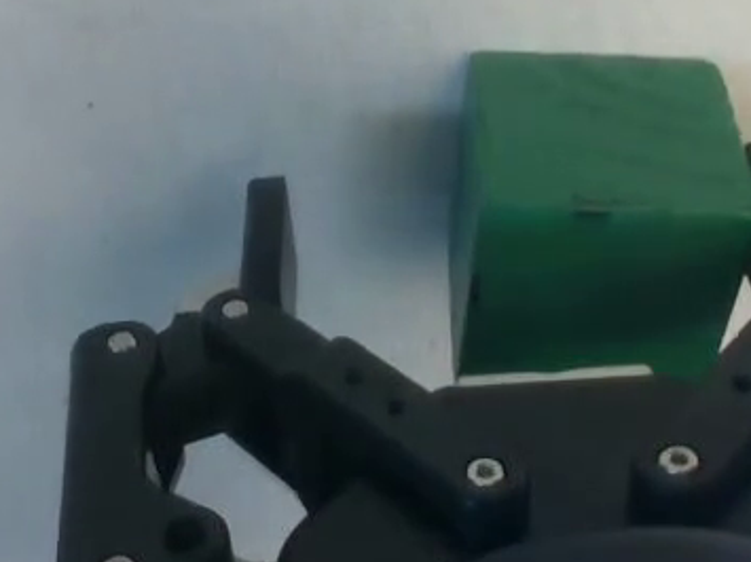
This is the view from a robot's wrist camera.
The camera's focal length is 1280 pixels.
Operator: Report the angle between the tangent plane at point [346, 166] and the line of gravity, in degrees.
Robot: around 90 degrees
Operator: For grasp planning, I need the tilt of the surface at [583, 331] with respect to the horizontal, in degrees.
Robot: around 2 degrees
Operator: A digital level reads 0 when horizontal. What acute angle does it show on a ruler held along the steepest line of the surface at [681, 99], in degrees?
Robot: around 87 degrees
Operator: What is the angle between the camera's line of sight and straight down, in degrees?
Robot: around 42 degrees
